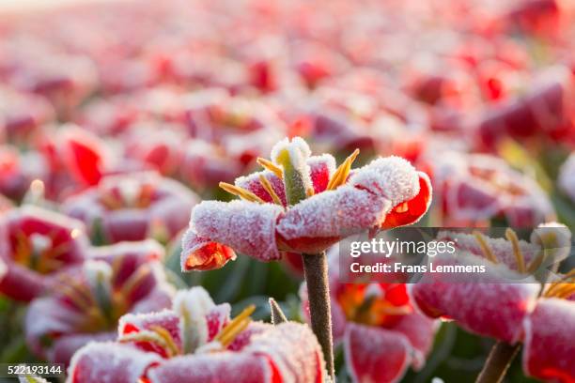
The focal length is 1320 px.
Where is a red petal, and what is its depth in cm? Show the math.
Pixel: (476, 298)
Opposite edges: (411, 284), (530, 310)
Apparent span = √((530 - 411)² + (310 - 284)²) = 122 px
Actual span ≈ 4.0 cm
Distance from the camera = focal length · actual span / apparent span = 1320 · 4.0 / 122 = 43.3 cm
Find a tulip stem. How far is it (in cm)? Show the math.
Pixel: (319, 304)
Opposite edges: (313, 254), (333, 380)
Apparent span = √((333 - 313)² + (380 - 254)²) = 128 px
Actual span ≈ 4.1 cm
Distance from the camera = focal length · actual span / apparent span = 1320 · 4.1 / 128 = 42.3 cm
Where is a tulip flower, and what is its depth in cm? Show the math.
Pixel: (303, 216)
Opposite edges: (183, 246), (429, 184)
Apparent span = √((429 - 183)² + (246 - 184)²) = 254 px
Actual span ≈ 7.8 cm
Distance from the camera = focal length · actual span / apparent span = 1320 · 7.8 / 254 = 40.5 cm
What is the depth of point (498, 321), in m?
0.435
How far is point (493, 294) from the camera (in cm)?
43.6
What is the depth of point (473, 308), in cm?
43.6
